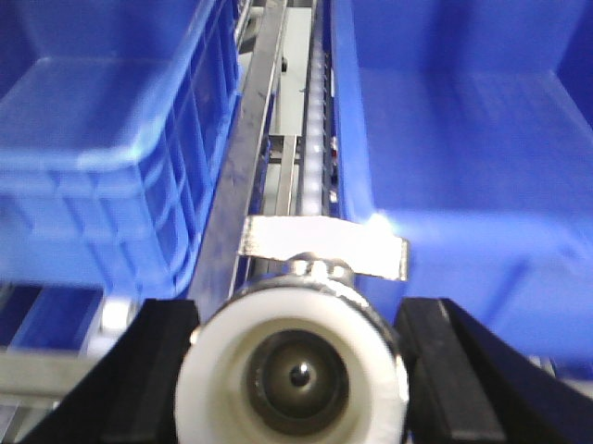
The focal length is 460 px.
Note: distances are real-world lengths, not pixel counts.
Q1. How distant is point (523,406) from point (353,313)?
A1. About 3.5 cm.

Q2. distance camera point (210,89)
A2. About 50.5 cm.

Q3. Checking: how far is point (119,48) from my camera right now?
A3. About 65.4 cm.

Q4. If you measured straight from point (210,89) to point (206,67) with a ruler, what would you get?
A4. About 3.4 cm.

Q5. how far away is point (116,249) from the camera in this shot
A5. About 36.0 cm.

Q6. Checking: how far is point (545,118) from point (116,249)?
A6. About 53.3 cm.

Q7. Depth check: is point (353,313) in front of point (523,406) from the camera's point of view? Answer yes or no.
A7. No.

